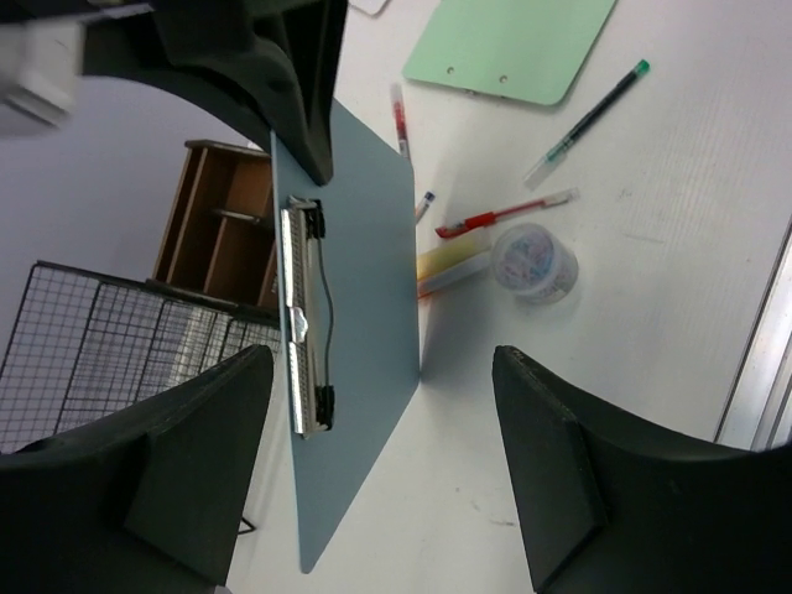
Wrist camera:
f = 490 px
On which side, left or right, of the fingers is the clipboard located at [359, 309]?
For the clipboard located at [359, 309], it's left.
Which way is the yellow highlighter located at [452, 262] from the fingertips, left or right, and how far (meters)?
Something like 0.059 meters to the right.
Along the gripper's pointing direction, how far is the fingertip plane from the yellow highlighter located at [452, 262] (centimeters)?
Approximately 25.7 centimeters.
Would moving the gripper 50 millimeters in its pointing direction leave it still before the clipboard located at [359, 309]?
Yes.
